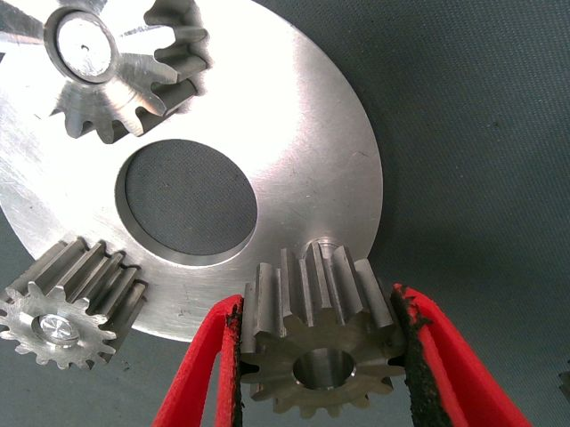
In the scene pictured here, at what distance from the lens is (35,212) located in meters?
0.123

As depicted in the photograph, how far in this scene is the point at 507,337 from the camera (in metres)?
0.155

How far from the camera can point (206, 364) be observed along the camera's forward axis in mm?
77

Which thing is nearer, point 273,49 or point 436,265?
point 273,49

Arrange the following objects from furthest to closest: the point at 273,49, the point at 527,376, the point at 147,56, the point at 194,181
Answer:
the point at 527,376
the point at 194,181
the point at 273,49
the point at 147,56

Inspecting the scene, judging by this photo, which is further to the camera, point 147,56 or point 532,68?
point 532,68

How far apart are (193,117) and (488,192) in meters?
0.106

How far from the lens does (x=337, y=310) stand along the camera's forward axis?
80mm

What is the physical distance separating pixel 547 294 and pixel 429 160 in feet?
0.280

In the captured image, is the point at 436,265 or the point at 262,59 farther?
the point at 436,265

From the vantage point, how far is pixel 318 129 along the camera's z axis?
0.107 metres

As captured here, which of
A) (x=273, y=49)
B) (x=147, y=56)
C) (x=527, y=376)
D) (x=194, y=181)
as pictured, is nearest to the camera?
(x=147, y=56)

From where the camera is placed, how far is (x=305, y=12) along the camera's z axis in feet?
0.319

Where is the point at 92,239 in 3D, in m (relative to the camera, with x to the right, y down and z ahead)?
(-0.074, 0.012, 0.127)

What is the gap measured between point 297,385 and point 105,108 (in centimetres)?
8.3

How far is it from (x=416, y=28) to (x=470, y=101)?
1.16 inches

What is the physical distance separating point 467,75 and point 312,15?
52mm

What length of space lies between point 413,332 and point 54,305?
0.109 metres

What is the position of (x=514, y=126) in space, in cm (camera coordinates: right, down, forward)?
(7.5, -2.7, 11.3)

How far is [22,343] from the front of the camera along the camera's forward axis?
117 mm

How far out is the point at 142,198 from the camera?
126 mm

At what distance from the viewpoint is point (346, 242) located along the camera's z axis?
126mm

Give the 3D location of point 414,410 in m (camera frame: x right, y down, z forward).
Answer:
(0.028, 0.045, 0.076)
